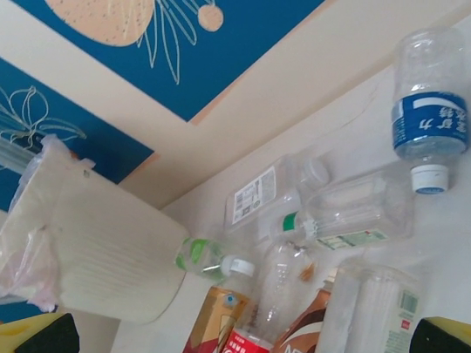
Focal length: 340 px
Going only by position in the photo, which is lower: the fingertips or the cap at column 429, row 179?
the fingertips
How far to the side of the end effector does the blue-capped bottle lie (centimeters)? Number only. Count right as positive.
16.9
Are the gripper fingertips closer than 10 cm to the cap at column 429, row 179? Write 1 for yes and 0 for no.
0
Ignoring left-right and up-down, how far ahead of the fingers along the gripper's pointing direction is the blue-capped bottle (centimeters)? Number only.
24.9
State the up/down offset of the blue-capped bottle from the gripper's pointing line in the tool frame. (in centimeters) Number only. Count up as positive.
1.2
